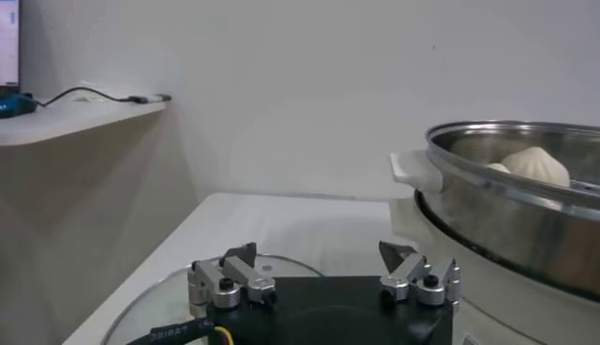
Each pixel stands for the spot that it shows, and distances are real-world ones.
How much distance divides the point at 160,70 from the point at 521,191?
26.87 inches

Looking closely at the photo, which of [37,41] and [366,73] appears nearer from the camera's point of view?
[366,73]

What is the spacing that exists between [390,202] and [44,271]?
3.400 ft

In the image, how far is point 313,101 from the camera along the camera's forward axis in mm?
640

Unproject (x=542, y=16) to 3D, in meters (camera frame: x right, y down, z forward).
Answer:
(0.422, -0.280, 0.538)

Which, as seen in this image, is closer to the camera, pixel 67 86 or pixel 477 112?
pixel 477 112

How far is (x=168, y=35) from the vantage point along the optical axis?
63.3 centimetres

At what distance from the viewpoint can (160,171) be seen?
0.737 m

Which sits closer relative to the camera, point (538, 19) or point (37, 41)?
point (538, 19)

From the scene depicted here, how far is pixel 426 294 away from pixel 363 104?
521 mm

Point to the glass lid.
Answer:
(158, 301)

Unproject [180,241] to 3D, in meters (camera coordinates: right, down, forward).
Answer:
(-0.214, 0.115, 0.537)

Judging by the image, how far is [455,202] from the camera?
27.1 centimetres

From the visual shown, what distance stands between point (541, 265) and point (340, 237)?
35.3 cm

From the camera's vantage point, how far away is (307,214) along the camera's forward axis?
63.0 cm

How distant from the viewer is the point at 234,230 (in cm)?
57.0

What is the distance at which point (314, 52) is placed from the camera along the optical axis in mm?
608

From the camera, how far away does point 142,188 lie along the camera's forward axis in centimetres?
75.9
